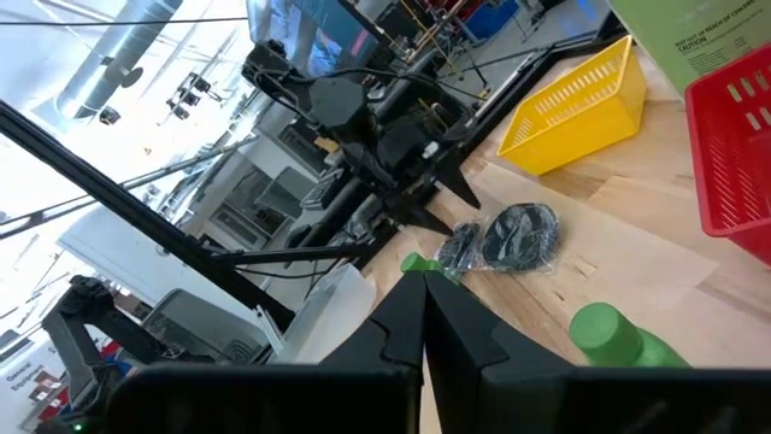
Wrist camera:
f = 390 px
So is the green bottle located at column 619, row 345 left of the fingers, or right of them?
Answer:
right
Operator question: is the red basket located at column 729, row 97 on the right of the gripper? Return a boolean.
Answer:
True
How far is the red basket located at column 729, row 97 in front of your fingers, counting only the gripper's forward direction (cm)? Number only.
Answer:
18.8
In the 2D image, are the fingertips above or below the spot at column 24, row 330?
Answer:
Above
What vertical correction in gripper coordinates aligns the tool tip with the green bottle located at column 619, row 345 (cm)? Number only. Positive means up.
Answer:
-4.4
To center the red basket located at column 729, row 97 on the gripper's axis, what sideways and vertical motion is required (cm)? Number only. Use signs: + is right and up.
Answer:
(22.9, 4.1)
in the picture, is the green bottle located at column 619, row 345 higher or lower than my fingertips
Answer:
Lower
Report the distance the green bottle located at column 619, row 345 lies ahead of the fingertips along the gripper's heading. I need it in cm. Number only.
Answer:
2.9
